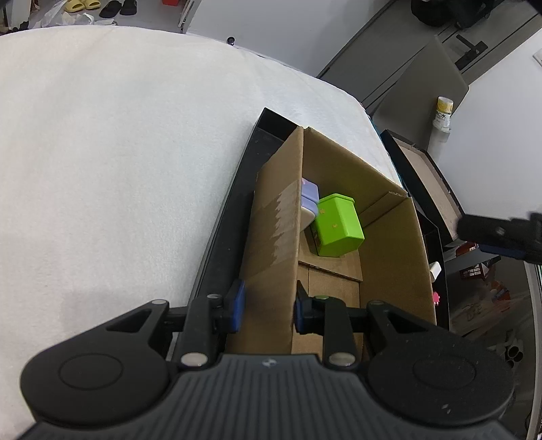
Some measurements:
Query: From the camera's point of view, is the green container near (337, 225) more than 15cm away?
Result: yep
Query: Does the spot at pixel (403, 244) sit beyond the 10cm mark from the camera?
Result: yep
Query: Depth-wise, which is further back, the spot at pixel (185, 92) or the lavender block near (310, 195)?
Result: The spot at pixel (185, 92).
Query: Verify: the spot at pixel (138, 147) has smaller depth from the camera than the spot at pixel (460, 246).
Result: yep
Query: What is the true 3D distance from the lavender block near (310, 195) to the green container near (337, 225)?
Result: About 4.0cm.
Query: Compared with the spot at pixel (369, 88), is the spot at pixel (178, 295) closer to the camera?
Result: yep
